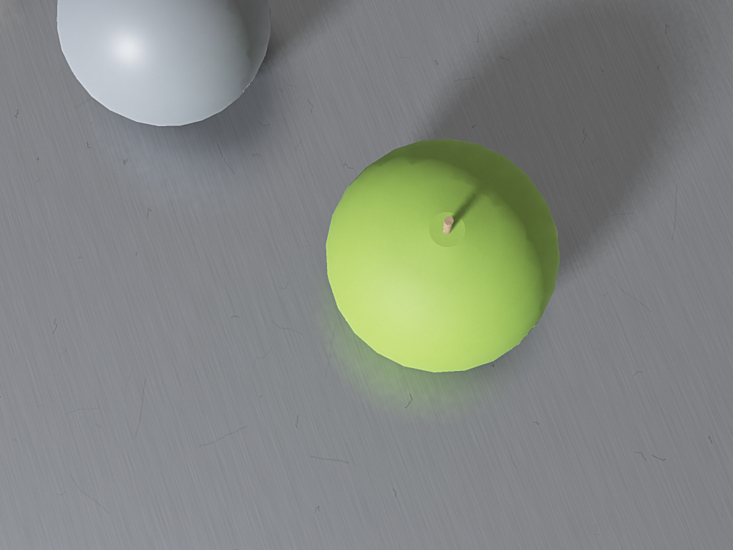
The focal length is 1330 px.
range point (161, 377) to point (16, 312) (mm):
53
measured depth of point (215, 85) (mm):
403
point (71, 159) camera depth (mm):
444
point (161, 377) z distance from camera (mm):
429
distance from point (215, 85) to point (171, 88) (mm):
14
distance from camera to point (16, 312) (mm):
434
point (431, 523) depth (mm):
418
